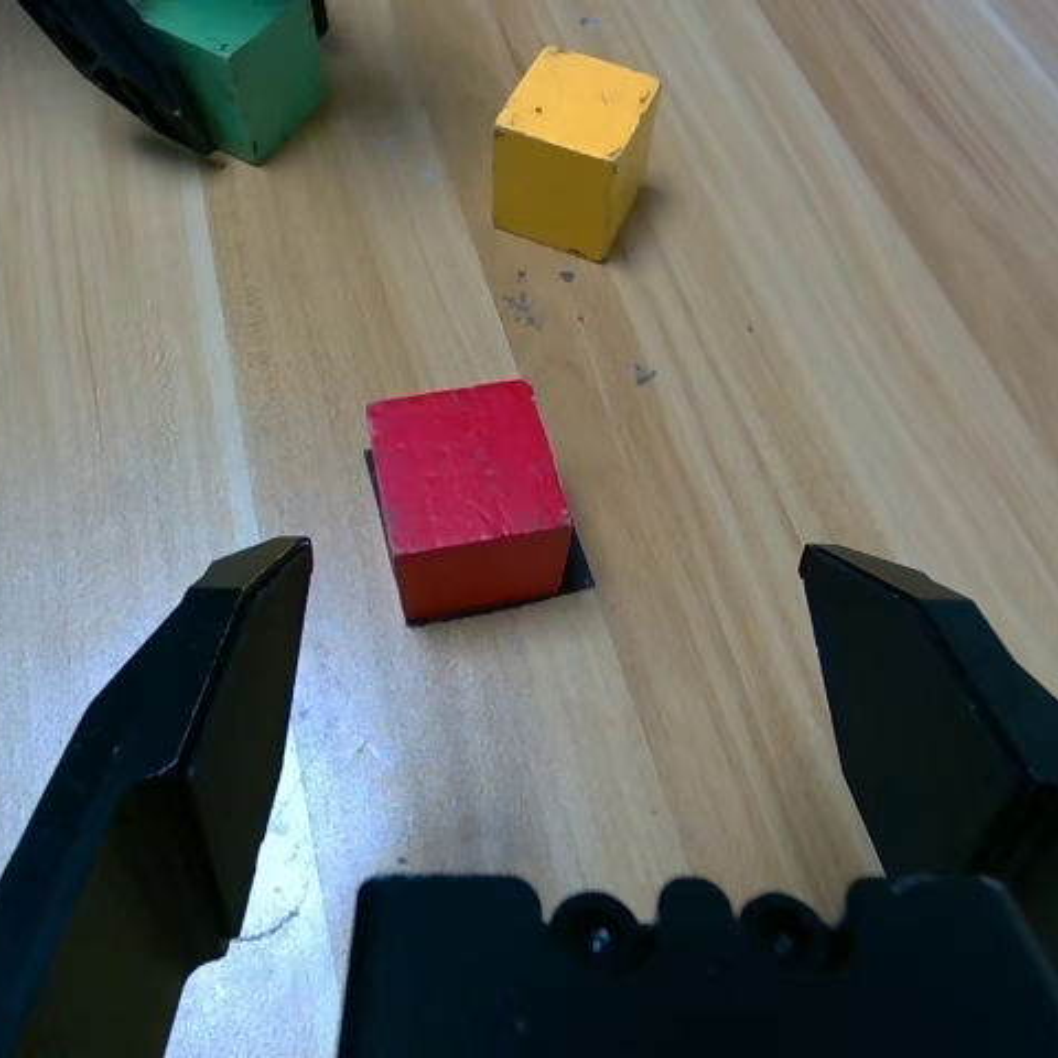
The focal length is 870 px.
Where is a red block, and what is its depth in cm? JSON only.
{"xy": [479, 527], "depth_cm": 18.4}
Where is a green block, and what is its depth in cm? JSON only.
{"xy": [247, 54], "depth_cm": 25.6}
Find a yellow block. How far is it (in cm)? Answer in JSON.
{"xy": [576, 120], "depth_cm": 24.4}
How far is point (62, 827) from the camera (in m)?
0.072
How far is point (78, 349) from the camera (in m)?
0.252
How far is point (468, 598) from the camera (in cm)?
20.8
